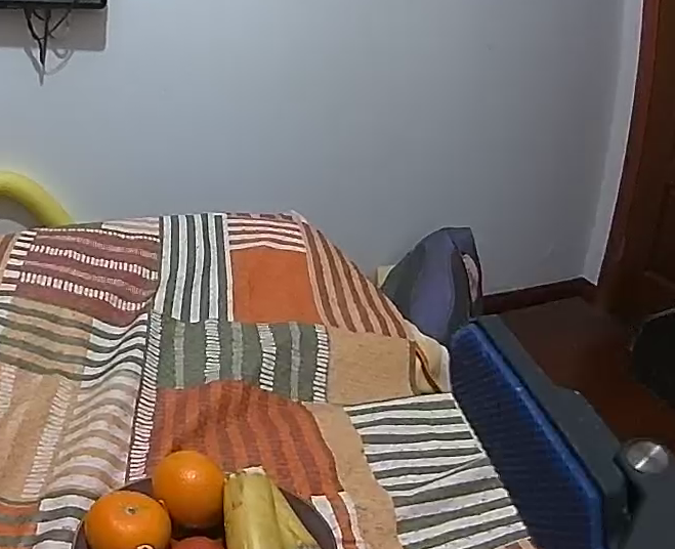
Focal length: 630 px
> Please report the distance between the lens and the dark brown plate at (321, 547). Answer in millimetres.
430 millimetres from the camera.
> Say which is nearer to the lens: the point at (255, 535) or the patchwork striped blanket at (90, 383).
The closer one is the point at (255, 535).
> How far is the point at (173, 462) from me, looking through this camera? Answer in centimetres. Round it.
It's roughly 46 centimetres from the lens.
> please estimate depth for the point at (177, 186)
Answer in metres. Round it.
Close to 1.55 metres.
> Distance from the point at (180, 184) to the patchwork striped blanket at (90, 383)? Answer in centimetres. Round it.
It's about 101 centimetres.
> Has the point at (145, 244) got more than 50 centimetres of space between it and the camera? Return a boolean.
True
